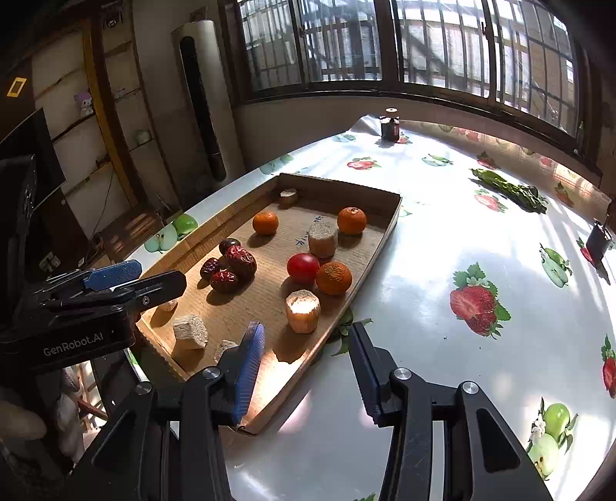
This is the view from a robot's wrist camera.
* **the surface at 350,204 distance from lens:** 0.321 metres
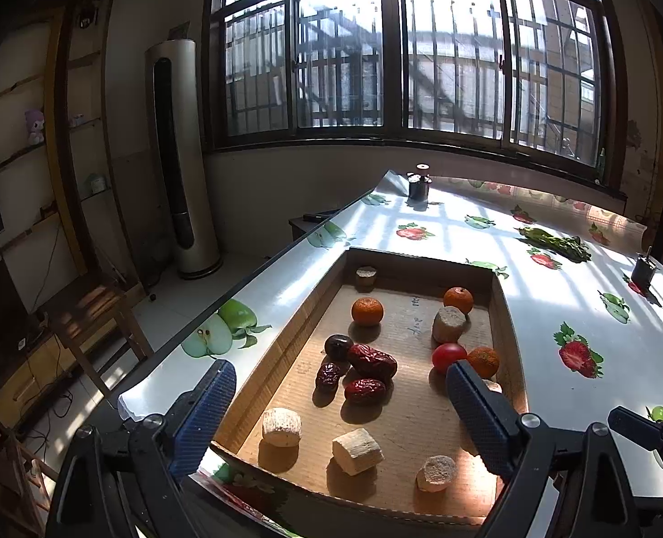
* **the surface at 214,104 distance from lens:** 1.661 metres
